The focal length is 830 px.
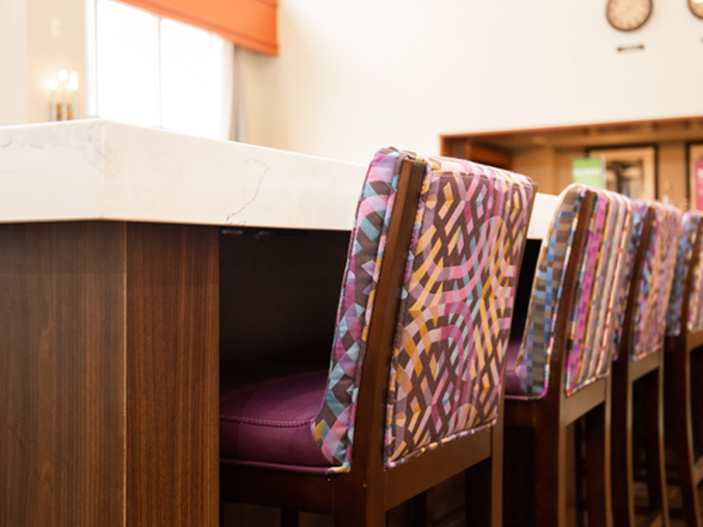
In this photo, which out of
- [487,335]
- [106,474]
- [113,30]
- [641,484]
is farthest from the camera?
[113,30]

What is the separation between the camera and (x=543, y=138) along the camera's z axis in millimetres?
8086

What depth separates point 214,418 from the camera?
2.89 feet

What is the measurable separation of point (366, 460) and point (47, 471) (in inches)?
13.0

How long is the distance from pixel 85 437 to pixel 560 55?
6.83m

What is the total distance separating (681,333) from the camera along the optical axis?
2.34 metres

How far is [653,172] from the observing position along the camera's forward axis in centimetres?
840

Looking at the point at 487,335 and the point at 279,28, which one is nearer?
the point at 487,335

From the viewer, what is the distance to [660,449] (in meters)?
2.08

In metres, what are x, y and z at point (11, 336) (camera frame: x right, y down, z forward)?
(-0.33, 0.07, 0.82)

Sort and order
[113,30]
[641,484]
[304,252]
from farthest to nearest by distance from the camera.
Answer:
[113,30] > [641,484] > [304,252]

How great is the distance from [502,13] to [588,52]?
86cm

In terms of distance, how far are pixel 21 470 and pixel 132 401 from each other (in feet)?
0.48

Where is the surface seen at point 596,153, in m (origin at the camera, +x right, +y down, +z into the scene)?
(2.57, -1.15, 8.64)

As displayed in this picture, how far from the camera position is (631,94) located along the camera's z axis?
6.73 metres

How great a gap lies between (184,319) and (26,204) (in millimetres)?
180

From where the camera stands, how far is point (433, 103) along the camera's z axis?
7.59 metres

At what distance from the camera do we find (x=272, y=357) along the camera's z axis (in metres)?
1.69

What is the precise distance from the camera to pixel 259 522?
1.54m

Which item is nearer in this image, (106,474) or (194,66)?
(106,474)

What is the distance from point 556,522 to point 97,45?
20.5 feet

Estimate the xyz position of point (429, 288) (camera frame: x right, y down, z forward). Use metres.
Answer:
(0.09, 0.03, 0.98)

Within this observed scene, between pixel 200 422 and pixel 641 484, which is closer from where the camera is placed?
pixel 200 422
